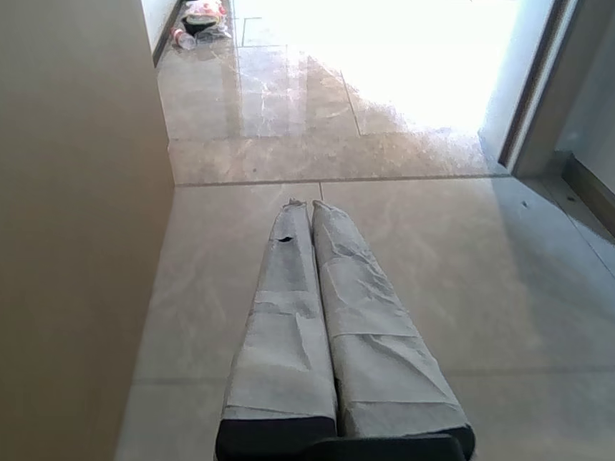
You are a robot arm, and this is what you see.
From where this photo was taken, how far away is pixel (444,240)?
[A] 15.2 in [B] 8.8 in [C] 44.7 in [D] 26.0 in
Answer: C
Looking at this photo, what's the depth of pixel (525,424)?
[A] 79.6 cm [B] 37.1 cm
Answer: A
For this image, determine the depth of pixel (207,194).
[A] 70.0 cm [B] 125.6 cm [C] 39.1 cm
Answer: B
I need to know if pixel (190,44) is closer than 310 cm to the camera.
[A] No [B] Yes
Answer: B
